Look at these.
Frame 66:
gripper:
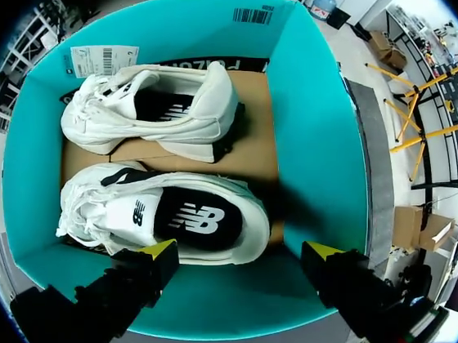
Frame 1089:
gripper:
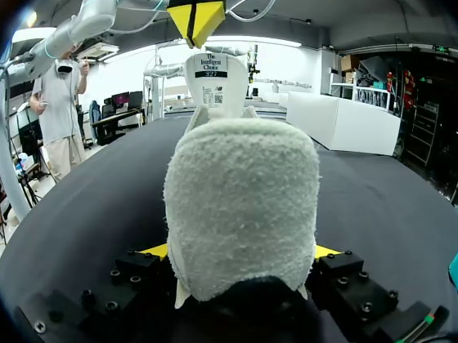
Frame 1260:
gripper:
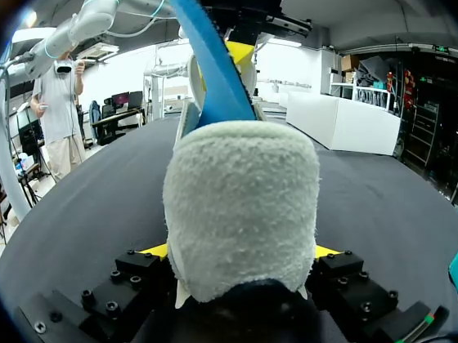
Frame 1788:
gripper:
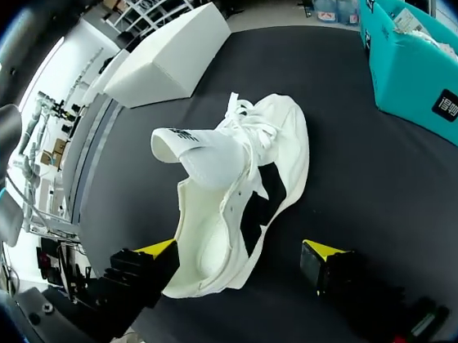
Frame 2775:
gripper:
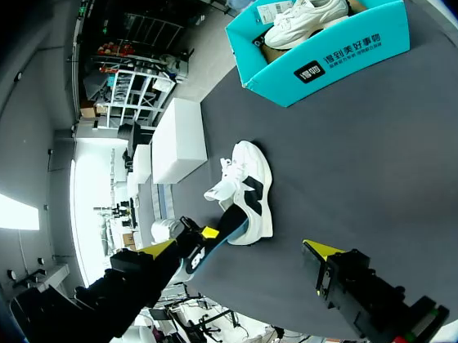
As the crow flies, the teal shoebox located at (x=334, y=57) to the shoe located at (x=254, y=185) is 0.36 m.
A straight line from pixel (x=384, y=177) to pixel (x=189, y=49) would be 4.09 m long.
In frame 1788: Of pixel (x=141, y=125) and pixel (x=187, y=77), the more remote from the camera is pixel (x=141, y=125).
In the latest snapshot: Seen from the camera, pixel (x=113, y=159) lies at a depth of 3.56 m.
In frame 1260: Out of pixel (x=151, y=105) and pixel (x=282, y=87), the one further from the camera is pixel (x=282, y=87).
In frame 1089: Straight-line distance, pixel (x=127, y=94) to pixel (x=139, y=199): 5.35 m.
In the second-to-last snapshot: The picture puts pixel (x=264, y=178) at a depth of 0.18 m.
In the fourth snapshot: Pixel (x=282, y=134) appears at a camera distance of 0.19 m.
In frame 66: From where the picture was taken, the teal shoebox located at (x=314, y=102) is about 0.13 m away.
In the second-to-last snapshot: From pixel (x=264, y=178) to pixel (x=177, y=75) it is 0.31 m.
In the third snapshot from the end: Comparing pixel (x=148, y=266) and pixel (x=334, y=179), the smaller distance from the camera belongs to pixel (x=148, y=266).
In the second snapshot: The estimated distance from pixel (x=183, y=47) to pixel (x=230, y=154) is 5.08 m.
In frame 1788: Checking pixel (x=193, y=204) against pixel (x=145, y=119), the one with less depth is pixel (x=193, y=204).
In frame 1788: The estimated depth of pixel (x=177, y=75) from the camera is 0.33 m.
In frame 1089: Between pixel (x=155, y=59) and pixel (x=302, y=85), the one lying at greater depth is pixel (x=302, y=85).
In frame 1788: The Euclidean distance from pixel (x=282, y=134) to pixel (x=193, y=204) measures 0.13 m.
